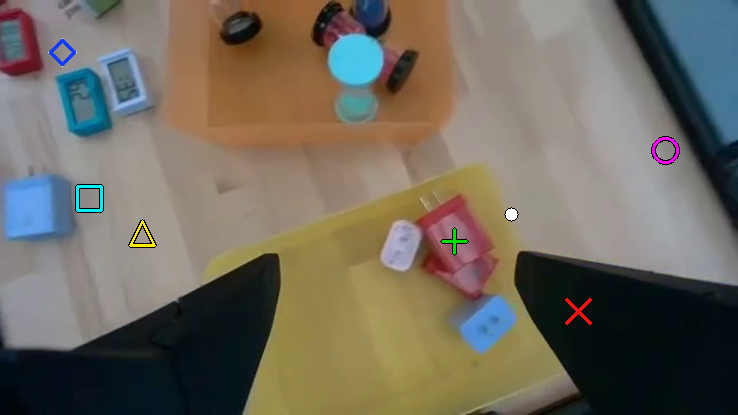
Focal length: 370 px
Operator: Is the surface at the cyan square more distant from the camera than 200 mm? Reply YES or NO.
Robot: YES
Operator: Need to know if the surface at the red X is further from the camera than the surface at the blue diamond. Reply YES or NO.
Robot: NO
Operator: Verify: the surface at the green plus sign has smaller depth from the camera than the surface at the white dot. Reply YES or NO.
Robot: YES
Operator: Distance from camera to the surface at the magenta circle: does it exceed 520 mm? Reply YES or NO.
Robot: NO
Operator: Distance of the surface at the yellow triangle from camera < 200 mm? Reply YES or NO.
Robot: NO
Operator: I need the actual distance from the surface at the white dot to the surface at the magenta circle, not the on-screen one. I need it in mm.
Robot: 182
